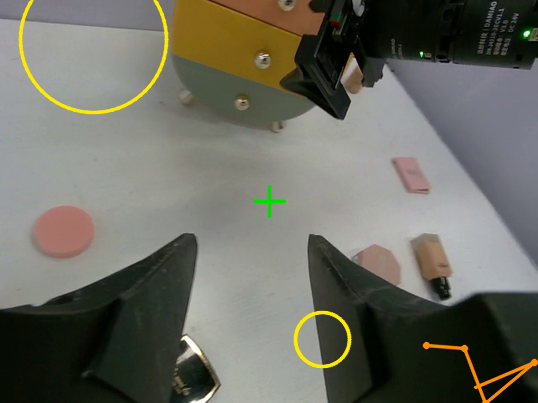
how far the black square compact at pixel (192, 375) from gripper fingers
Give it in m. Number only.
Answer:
0.230
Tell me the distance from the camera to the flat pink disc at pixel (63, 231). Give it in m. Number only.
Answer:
0.342
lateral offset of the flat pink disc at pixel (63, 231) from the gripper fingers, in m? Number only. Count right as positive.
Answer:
-0.204
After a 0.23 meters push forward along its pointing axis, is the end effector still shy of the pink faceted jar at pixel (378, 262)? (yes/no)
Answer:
no
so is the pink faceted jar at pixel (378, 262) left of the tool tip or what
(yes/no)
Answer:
no
